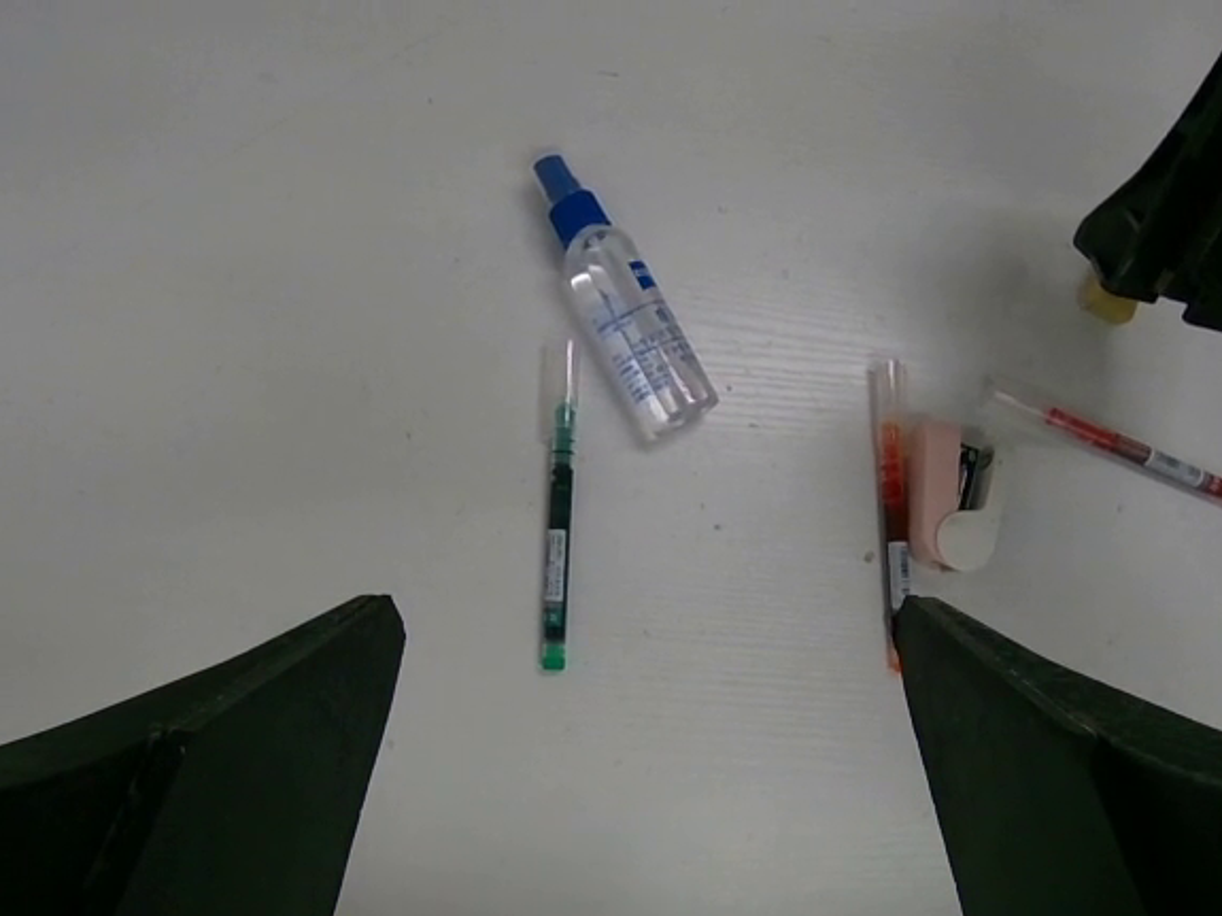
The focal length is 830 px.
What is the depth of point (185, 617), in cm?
32.6
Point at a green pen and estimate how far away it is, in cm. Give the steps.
Position in the image: (562, 360)
Opposite edges: (557, 670), (561, 345)
Apparent size = sqrt((561 - 557)^2 + (670 - 345)^2) = 325 px
Physical size ≈ 13.9 cm
Depth = focal length * physical size / apparent size = 830 * 13.9 / 325 = 35.5 cm
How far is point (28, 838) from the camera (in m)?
0.07
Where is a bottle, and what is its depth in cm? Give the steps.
Position in the image: (642, 349)
Opposite edges: (540, 161), (684, 427)
Apparent size = sqrt((684 - 540)^2 + (427 - 161)^2) = 302 px
Physical size ≈ 12.8 cm
Depth = focal length * physical size / apparent size = 830 * 12.8 / 302 = 35.2 cm
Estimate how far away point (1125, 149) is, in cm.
41.5
